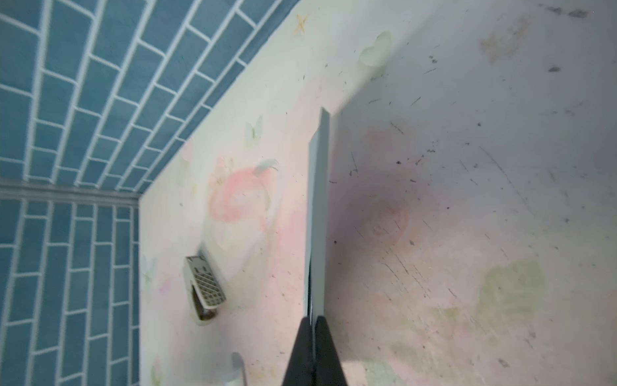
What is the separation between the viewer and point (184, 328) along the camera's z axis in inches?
16.13

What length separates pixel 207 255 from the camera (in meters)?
0.389

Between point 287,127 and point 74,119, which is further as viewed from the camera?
point 74,119

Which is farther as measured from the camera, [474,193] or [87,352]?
[87,352]

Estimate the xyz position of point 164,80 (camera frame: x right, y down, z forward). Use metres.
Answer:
(-0.252, -0.184, 0.401)

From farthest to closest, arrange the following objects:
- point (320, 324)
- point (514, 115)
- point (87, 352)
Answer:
point (87, 352) > point (514, 115) > point (320, 324)

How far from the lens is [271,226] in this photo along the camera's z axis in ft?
0.967

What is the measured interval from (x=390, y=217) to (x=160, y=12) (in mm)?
389

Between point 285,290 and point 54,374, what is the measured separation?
60.7cm

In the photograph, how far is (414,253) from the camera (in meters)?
0.183

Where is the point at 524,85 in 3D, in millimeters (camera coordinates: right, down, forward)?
(148, -70, 154)

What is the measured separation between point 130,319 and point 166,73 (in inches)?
23.38

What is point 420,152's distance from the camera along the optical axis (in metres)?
0.190

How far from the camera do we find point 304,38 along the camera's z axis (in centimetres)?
30.0

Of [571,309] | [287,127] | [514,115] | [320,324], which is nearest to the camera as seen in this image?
[320,324]

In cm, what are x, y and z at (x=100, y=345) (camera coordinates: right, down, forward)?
(-50.3, 34.5, 53.4)

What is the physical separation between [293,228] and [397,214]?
0.124 metres

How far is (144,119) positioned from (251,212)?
0.332 meters

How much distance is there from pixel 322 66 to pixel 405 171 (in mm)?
161

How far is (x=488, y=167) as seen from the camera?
16.0 cm

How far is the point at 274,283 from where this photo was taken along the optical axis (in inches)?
10.95

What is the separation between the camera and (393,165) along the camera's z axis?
20.3cm

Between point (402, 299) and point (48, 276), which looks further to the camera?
point (48, 276)
